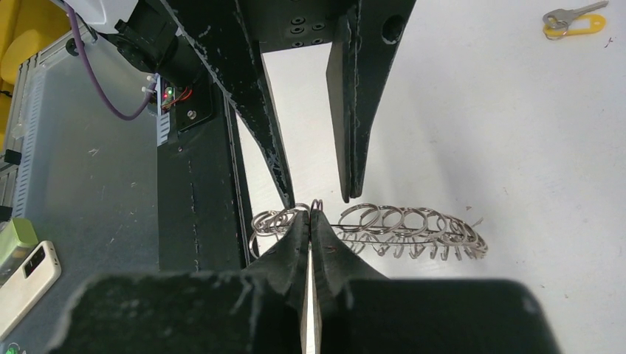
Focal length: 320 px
fingers to the silver key at (559,18) forward along the gripper's pointing direction (mm) ... 251
measured fingertip distance to the yellow tag at (596,20) (mm) ... 365
required lateral move for the silver key at (559,18) ... right
